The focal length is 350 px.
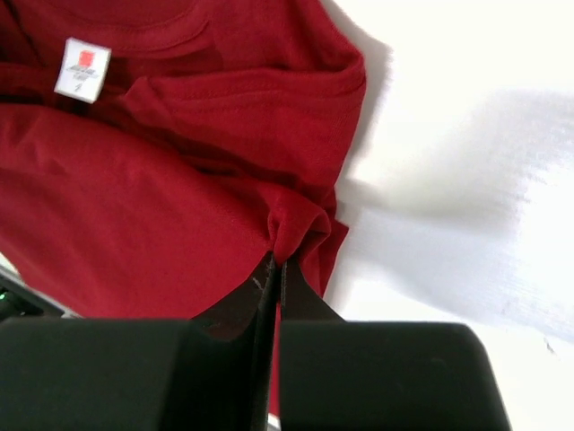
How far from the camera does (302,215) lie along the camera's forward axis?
0.14 m

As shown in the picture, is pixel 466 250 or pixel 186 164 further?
pixel 186 164

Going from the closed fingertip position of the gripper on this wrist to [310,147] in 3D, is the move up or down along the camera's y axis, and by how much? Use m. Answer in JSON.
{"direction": "up", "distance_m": 0.044}

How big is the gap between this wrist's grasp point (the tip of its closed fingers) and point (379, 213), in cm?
4.6

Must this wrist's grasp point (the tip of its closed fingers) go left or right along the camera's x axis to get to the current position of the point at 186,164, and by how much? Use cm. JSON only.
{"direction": "left", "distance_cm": 4.5}

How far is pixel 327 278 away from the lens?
0.566 ft

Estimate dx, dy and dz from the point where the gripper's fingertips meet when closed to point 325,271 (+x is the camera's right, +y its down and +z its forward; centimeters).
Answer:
(2.0, 0.9, 2.0)

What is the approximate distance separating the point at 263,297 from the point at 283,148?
7.0 cm

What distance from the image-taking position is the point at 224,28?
13.1cm

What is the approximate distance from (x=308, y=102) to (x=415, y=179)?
5.0 centimetres

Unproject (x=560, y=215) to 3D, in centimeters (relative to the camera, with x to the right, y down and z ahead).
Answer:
(9.1, 0.1, 11.9)

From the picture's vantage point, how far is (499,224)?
13.0cm

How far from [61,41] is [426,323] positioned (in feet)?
0.68

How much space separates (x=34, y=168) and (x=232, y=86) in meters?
0.13

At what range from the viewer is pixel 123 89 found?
166mm

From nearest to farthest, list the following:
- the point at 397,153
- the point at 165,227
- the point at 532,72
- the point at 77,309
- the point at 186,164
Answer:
1. the point at 532,72
2. the point at 397,153
3. the point at 186,164
4. the point at 165,227
5. the point at 77,309

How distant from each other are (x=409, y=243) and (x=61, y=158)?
6.89 inches

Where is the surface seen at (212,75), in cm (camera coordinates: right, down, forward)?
(-3.3, -5.5, 14.1)

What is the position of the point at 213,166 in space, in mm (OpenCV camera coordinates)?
(-38, -21, 162)

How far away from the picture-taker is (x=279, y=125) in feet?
0.46

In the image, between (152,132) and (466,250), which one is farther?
(152,132)

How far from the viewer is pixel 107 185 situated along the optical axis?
0.18 meters

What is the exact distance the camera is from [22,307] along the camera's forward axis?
0.46 meters

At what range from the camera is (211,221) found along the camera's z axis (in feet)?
0.55

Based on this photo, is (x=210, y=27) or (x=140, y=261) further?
(x=140, y=261)

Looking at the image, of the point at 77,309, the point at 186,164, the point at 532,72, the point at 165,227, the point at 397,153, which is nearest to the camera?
the point at 532,72

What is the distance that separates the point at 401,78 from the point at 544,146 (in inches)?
1.98
